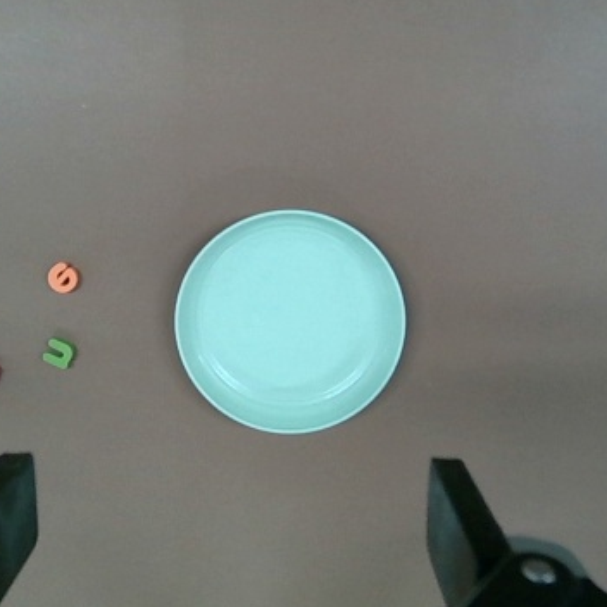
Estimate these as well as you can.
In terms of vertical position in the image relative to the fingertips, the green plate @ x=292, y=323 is further up.
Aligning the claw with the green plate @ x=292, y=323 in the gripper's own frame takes 2.4 cm to the right and 7.3 cm down.
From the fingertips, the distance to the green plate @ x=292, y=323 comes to 43.2 cm.
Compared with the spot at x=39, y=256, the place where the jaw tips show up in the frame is lower.
